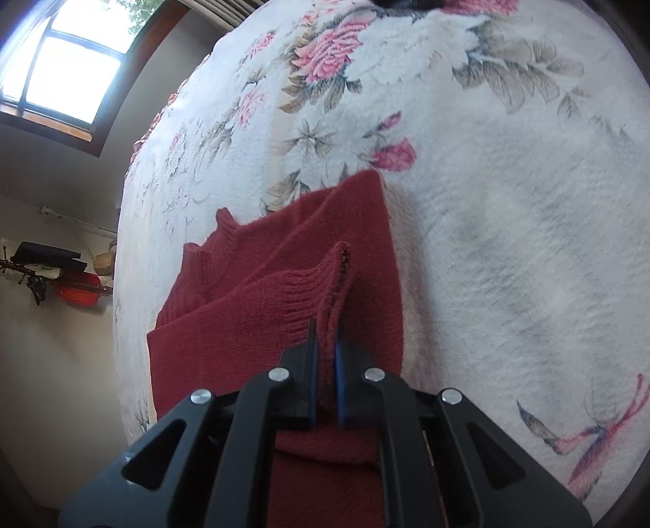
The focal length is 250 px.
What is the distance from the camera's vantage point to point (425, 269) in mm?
132

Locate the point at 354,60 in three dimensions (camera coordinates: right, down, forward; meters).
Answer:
(0.028, -0.222, 0.200)

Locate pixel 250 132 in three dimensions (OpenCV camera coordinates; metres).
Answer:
(-0.114, -0.194, 0.313)

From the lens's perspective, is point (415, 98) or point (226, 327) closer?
point (415, 98)

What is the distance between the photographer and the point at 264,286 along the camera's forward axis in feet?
0.63

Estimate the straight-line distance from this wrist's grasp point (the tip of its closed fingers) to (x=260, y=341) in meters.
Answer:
0.09

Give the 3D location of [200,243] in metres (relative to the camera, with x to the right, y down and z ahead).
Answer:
(-0.188, -0.034, 0.333)

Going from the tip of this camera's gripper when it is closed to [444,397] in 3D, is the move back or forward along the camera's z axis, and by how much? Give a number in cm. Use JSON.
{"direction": "back", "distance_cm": 6.4}

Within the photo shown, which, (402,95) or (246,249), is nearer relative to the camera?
(402,95)

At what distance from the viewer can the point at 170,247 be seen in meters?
0.42

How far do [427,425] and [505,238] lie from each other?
0.325 feet

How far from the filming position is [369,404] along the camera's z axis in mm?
68

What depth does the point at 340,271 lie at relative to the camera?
14.0 centimetres

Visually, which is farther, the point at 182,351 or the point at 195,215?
the point at 195,215

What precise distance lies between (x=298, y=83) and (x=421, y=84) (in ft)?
0.59

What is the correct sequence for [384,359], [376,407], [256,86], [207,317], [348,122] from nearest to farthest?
1. [376,407]
2. [384,359]
3. [348,122]
4. [207,317]
5. [256,86]

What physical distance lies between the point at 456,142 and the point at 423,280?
91 millimetres

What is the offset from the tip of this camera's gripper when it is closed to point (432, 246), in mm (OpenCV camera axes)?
(57, -47, 3)

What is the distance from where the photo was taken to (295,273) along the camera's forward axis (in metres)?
0.17

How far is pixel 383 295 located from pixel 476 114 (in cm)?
13.6

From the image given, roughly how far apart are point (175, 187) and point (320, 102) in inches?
17.42

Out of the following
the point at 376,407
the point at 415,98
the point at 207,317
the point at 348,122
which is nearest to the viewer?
the point at 376,407

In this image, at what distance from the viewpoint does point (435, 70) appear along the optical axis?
14.2 centimetres

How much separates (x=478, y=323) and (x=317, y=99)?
256 mm

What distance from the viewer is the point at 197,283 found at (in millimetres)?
293

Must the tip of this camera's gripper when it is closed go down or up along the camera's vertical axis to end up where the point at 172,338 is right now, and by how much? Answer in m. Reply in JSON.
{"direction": "down", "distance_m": 0.067}

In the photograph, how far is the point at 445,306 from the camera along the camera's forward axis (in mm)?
122
